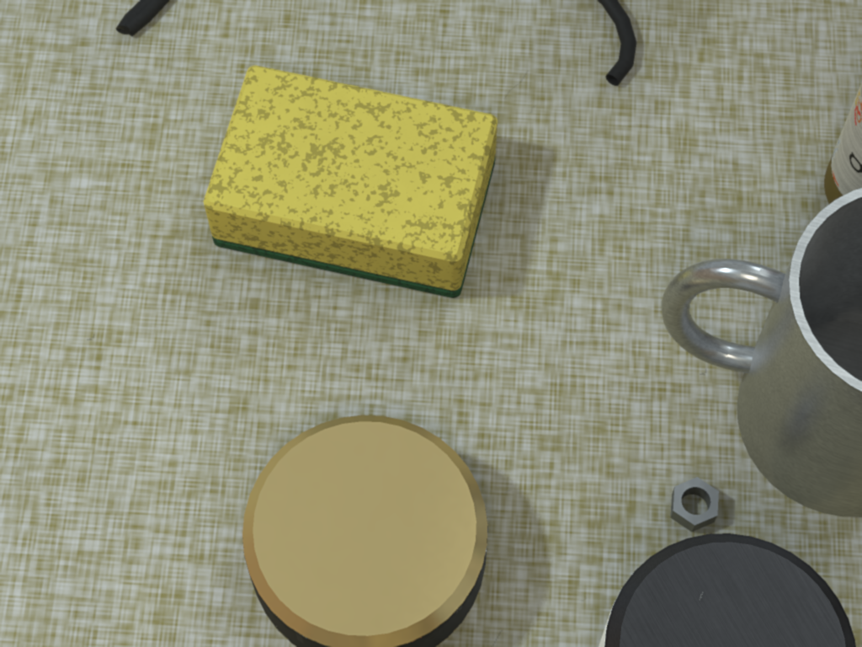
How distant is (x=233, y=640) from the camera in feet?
2.05

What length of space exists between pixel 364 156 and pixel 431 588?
0.557 ft

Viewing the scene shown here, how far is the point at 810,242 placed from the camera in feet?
1.89

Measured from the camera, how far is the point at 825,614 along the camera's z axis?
0.52 meters

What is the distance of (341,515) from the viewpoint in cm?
60.8

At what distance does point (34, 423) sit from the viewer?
66.0cm

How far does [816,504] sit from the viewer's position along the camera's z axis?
639mm

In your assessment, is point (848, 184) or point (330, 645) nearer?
point (330, 645)

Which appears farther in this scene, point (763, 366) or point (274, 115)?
point (274, 115)

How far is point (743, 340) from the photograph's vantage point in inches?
26.48

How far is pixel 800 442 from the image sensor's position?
23.79 inches

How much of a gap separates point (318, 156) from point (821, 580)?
255mm

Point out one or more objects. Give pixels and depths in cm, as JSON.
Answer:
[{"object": "mug", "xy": [789, 365], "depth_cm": 57.7}, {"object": "sponge", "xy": [352, 180], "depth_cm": 66.2}]

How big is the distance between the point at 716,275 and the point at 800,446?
0.232 feet

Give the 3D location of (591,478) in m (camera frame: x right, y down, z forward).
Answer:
(0.059, 0.057, 0.650)

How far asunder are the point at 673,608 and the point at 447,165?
0.22m

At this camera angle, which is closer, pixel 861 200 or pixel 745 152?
pixel 861 200

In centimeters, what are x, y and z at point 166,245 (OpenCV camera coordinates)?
(-10.4, -3.1, 69.0)
